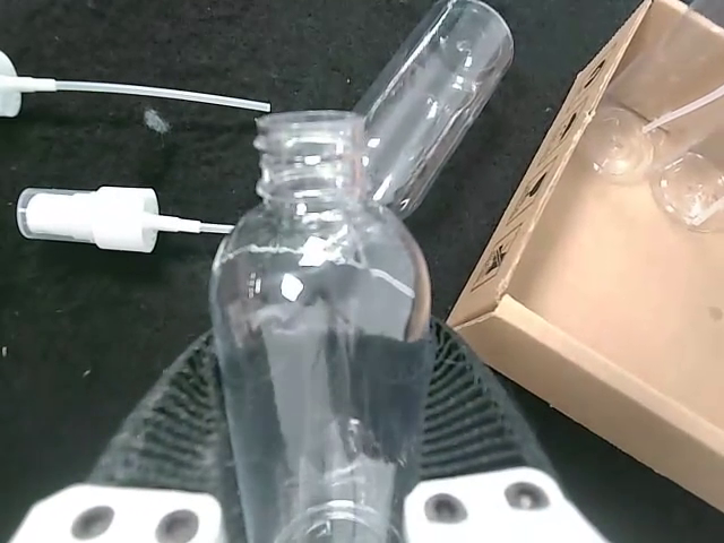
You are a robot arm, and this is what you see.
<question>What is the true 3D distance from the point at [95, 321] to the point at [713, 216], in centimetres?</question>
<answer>24.8 centimetres</answer>
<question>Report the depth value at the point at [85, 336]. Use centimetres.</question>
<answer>17.4 centimetres</answer>
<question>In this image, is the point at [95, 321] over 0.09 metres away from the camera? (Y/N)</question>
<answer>Y</answer>
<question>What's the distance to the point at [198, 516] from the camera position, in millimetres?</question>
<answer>76 millimetres</answer>
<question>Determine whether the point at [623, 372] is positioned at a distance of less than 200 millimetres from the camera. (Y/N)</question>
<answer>Y</answer>
